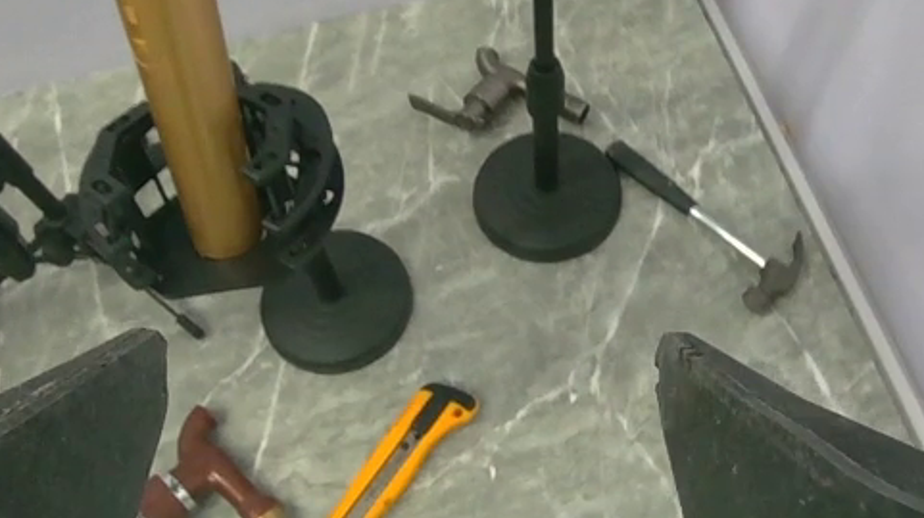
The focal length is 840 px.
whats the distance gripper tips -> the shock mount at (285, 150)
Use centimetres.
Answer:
18.6 cm
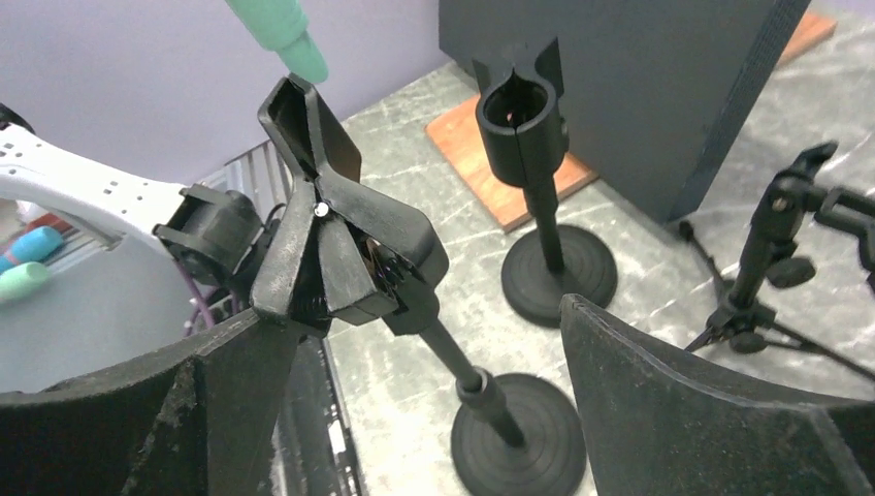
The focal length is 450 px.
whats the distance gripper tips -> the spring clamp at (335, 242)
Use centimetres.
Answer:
4.1 cm
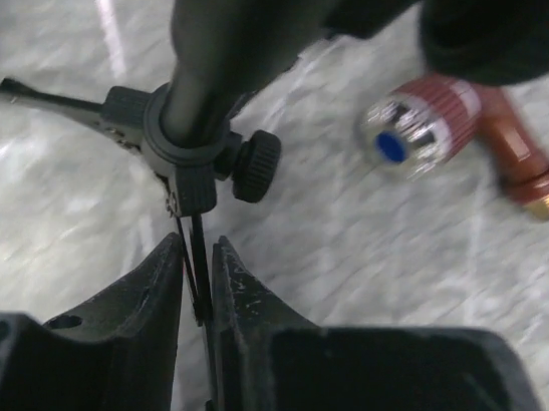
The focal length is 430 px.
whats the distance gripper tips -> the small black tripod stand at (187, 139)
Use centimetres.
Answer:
5.2 cm
